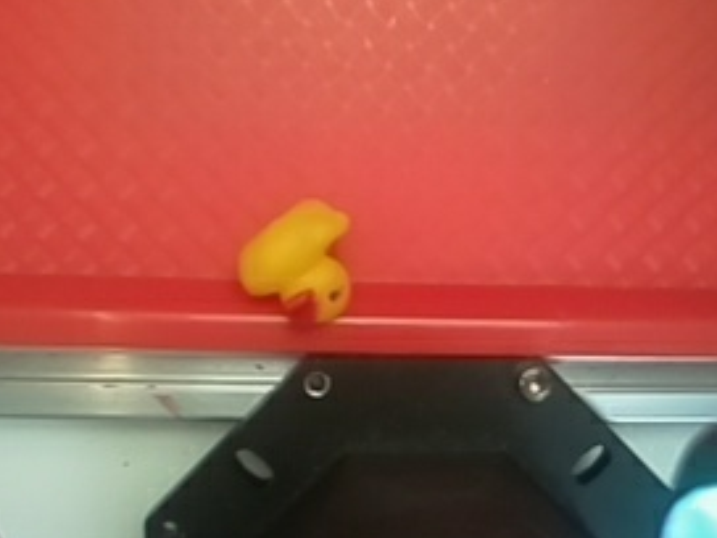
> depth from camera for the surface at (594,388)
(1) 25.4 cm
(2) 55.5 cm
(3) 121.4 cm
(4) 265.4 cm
(1) 25.4 cm
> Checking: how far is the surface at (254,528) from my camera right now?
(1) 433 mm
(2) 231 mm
(2) 231 mm
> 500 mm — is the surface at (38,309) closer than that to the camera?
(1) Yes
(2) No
(1) Yes
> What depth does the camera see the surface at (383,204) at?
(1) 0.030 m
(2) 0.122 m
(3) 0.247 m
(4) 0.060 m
(3) 0.247 m
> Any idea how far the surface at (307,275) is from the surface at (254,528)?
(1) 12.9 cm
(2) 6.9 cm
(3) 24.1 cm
(2) 6.9 cm
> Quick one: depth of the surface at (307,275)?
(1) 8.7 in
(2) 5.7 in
(1) 8.7 in
